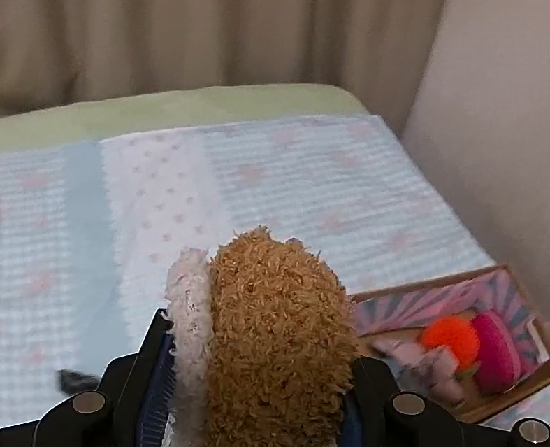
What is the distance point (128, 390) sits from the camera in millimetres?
81

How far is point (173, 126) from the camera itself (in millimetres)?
756

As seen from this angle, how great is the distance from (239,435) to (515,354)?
50.7 centimetres

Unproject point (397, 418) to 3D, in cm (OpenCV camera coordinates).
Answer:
(2.4, 3.7, 7.4)

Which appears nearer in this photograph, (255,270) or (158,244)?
(255,270)

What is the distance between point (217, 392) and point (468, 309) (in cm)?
55.1

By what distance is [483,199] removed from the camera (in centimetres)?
88.5

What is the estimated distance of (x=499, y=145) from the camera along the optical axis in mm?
810

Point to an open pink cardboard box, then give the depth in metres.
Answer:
(508,280), 0.533 metres

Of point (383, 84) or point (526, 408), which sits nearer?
point (526, 408)

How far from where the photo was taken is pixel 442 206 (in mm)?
717

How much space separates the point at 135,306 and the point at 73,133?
1.252ft

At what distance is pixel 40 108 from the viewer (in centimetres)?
80.2

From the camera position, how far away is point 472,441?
70 millimetres

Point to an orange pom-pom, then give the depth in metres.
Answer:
[452, 336], 0.491 metres

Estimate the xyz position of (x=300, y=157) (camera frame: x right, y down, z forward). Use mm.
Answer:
(44, -114, 746)

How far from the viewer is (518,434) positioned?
0.065m

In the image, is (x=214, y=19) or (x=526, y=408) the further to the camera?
(x=214, y=19)

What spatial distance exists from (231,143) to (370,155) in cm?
25.5
